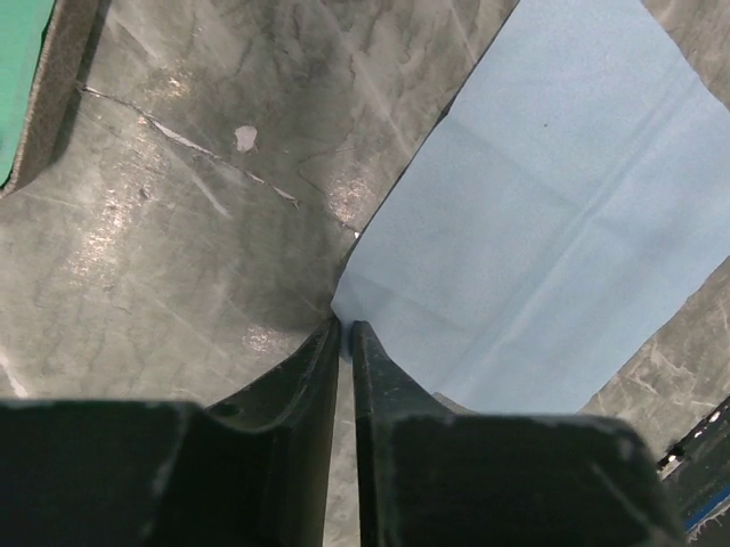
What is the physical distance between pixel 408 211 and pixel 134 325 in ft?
0.302

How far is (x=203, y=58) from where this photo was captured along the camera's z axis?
110mm

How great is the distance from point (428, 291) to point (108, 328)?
0.103 m

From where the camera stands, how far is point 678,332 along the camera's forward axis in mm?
191

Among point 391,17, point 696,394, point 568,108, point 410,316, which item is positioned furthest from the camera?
point 696,394

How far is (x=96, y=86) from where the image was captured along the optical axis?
10.8 cm

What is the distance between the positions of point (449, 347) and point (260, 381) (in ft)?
0.303

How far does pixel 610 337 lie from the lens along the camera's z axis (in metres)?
0.184

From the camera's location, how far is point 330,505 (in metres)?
0.193

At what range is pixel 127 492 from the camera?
3.1 centimetres

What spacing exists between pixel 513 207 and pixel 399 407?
93 mm

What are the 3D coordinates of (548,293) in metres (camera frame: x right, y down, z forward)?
(0.069, 0.006, 0.166)

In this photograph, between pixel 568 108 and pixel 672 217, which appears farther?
pixel 672 217

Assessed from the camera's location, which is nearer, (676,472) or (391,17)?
(391,17)

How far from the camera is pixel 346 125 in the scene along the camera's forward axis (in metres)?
0.124

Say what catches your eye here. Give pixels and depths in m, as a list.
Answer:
- blue cloth (537, 228): 0.152 m

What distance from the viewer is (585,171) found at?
14.6 cm

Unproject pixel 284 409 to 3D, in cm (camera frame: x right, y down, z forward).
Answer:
(-1.4, 2.3, 7.7)
